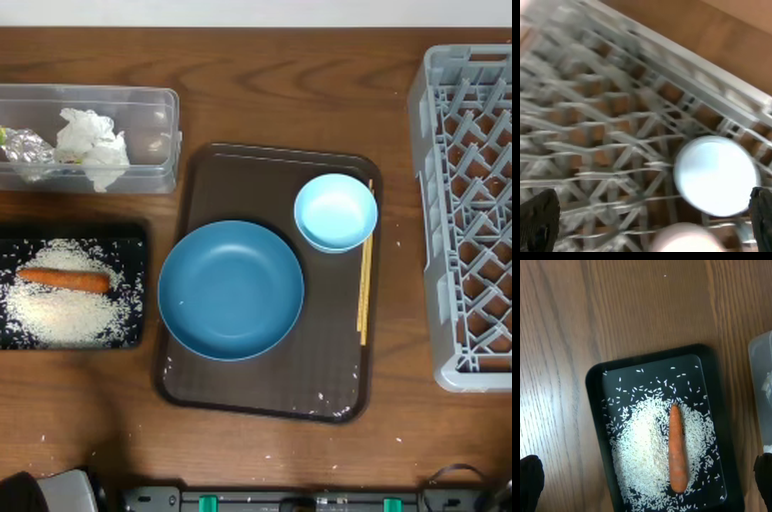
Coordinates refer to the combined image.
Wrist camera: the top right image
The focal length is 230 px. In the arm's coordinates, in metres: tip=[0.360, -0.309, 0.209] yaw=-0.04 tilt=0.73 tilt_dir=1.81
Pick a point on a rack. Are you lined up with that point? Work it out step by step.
Rack: at (567, 140)
Going straight down, the gripper lands at: (689, 194)
Offset right in the image ≈ -0.175 m
Offset up in the image ≈ 0.075 m
Image right, in the arm's axes = (cos(yaw), sin(yaw)) = (cos(-0.04), sin(-0.04)) = (0.999, -0.040)
Image up, in the arm's axes = (-sin(yaw), cos(yaw)) = (0.040, 0.999)
Move = offset right × image right + offset up × image up = -0.175 × (0.999, -0.040) + 0.075 × (0.040, 0.999) = (-0.172, 0.082) m
Target = tip + move = (0.360, -0.309) + (-0.172, 0.082) = (0.188, -0.227) m
Length of the move = √((-0.172)² + 0.082²) = 0.191 m
Lined up (within 0.02 m)? 0.191 ≥ 0.02, so no
